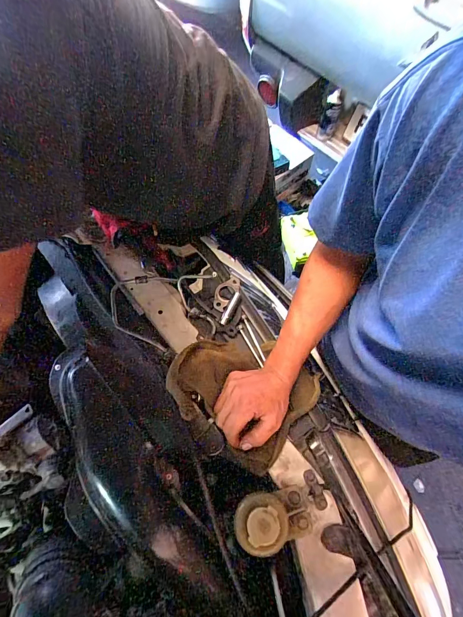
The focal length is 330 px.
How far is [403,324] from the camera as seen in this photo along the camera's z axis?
0.293m

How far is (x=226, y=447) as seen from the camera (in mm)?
483

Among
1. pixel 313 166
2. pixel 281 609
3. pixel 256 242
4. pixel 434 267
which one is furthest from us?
pixel 313 166

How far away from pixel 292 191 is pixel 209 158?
1446mm

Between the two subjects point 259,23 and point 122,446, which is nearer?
point 122,446

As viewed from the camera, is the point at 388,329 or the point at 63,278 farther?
the point at 63,278

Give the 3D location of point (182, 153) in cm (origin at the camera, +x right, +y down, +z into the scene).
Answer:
(-8.2, -25.7, 54.9)

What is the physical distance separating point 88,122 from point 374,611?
30.32 inches

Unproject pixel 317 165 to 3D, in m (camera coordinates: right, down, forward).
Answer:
(0.493, -0.821, 1.895)

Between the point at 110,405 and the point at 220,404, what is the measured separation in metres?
0.160

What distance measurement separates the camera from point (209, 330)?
0.574 m

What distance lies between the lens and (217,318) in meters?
0.586

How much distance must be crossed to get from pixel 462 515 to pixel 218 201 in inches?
66.33

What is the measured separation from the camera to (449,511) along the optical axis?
4.712 ft

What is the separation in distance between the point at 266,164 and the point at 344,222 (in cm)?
32.8

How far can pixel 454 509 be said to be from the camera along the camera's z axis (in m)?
1.435

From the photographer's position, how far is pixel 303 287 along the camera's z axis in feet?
1.599

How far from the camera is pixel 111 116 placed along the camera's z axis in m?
0.458

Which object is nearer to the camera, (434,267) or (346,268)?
(434,267)

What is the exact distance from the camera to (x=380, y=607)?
452mm

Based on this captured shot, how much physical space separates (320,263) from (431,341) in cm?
22.2

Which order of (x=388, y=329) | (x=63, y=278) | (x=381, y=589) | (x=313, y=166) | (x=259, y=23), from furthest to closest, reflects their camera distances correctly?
(x=313, y=166) > (x=259, y=23) > (x=63, y=278) > (x=381, y=589) > (x=388, y=329)

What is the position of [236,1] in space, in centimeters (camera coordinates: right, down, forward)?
(2.9, -195.7, 210.6)
